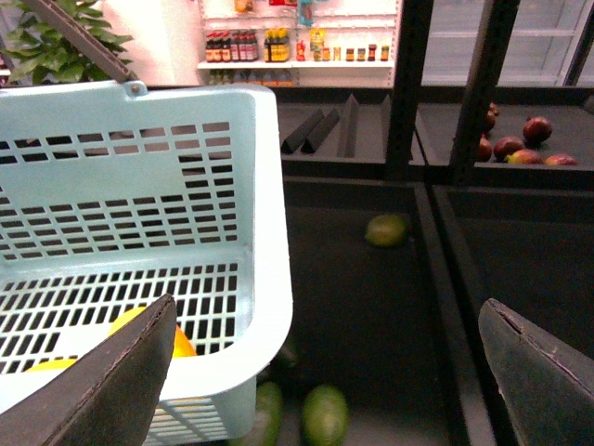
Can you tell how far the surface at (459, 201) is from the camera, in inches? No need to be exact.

32 in

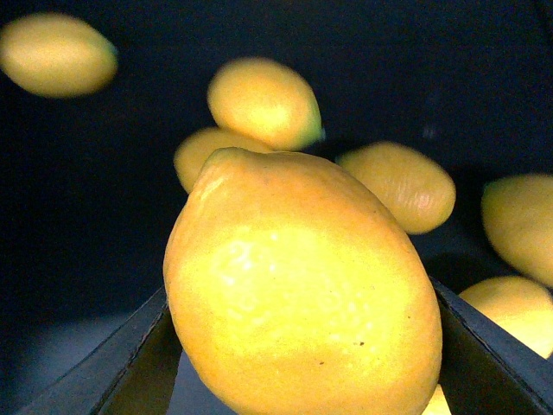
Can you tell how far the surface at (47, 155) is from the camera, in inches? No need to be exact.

10 in

